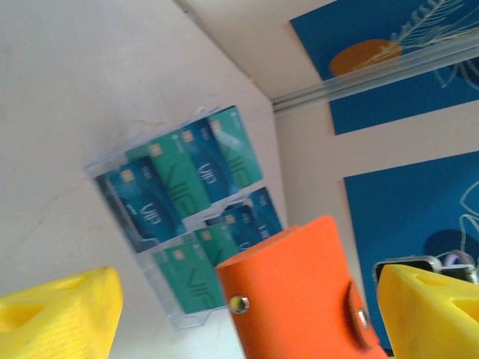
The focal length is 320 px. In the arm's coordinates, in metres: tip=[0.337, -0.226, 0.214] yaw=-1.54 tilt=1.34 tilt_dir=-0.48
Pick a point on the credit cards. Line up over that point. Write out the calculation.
Credit cards: pixel (187, 179)
Where the gripper would land: left of the image
Offset right in the image ≈ 0.132 m
Offset up in the image ≈ 0.135 m
Image right, in the arm's axes = (cos(yaw), sin(yaw)) = (cos(-1.54), sin(-1.54)) = (0.031, -1.000)
Image up, in the arm's axes = (-sin(yaw), cos(yaw)) = (1.000, 0.031)
Move = offset right · image right + offset up · image up = 0.132 · (0.031, -1.000) + 0.135 · (1.000, 0.031) = (0.139, -0.128) m
Goal = tip + move = (0.337, -0.226) + (0.139, -0.128) = (0.476, -0.354) m
Length of the move = √(0.139² + (-0.128)²) = 0.189 m
Lined up already (within 0.02 m)? 0.189 ≥ 0.02, so no
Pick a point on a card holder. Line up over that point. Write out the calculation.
Card holder: pixel (301, 294)
Where the gripper would land: left of the image
Offset right in the image ≈ 0.048 m
Offset up in the image ≈ 0.004 m
Image right, in the arm's axes = (cos(yaw), sin(yaw)) = (cos(-1.54), sin(-1.54)) = (0.031, -1.000)
Image up, in the arm's axes = (-sin(yaw), cos(yaw)) = (1.000, 0.031)
Move = offset right · image right + offset up · image up = 0.048 · (0.031, -1.000) + 0.004 · (1.000, 0.031) = (0.005, -0.048) m
Goal = tip + move = (0.337, -0.226) + (0.005, -0.048) = (0.342, -0.274) m
Length of the move = √(0.005² + (-0.048)²) = 0.048 m
Lined up already (within 0.02 m)? 0.048 ≥ 0.02, so no
